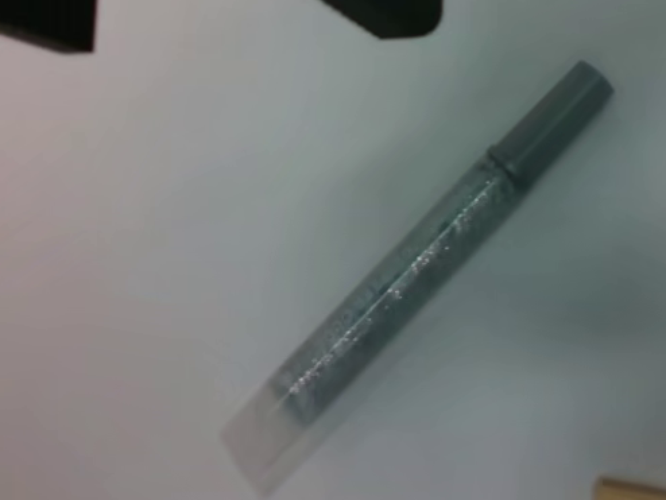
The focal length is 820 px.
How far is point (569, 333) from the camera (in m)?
0.197
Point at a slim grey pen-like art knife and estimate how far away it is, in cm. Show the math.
Location: (430, 279)
Opposite edges: (240, 469), (600, 74)
Apparent size = √((600 − 240)² + (469 − 74)²) = 534 px
True size ≈ 13.3 cm
Depth = focal length × true size / apparent size = 820 × 13.3 / 534 = 20.4 cm
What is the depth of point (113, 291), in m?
0.223
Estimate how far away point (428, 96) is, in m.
0.212
